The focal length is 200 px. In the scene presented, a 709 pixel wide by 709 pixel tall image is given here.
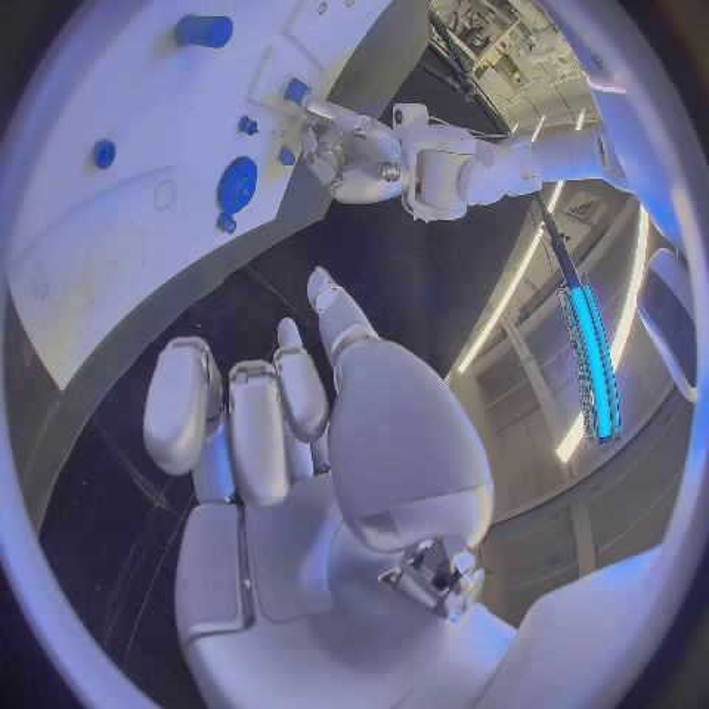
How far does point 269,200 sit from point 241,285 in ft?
2.084

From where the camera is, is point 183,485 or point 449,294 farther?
point 449,294

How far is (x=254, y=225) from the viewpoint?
30.2cm

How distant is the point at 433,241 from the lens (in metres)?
0.990

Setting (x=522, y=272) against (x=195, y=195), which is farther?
(x=522, y=272)

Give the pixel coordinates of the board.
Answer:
(133, 177)

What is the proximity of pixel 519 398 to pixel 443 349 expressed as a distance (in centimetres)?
189.1

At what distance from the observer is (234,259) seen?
30.5cm

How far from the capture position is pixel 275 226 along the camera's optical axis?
39.1 cm

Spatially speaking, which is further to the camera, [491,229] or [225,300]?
[491,229]

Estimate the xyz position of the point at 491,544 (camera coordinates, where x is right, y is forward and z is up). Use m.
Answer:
(1.229, 1.137, -1.308)

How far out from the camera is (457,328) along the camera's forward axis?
1.237m

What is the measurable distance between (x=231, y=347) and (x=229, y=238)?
58.7cm

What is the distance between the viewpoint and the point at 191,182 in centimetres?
12.7

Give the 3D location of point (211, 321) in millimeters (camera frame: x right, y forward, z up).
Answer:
(-562, 706, 109)

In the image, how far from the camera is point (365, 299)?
111.0 centimetres

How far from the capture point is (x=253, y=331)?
0.823 meters

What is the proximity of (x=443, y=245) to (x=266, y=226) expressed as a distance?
1012 mm
